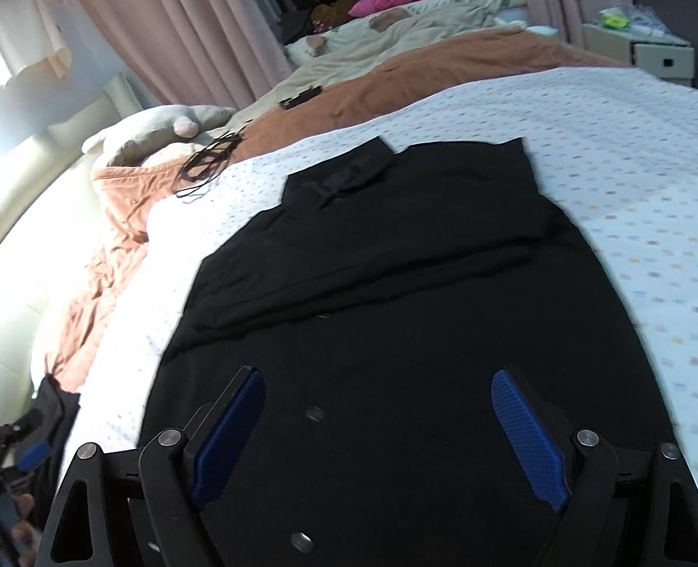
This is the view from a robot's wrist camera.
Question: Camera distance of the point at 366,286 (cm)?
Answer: 32.8 cm

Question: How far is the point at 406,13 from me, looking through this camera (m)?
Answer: 1.119 m

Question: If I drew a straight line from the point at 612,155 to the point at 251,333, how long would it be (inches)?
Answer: 21.0 in

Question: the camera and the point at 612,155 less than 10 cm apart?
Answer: No

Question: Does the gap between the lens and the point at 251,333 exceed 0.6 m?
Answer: No

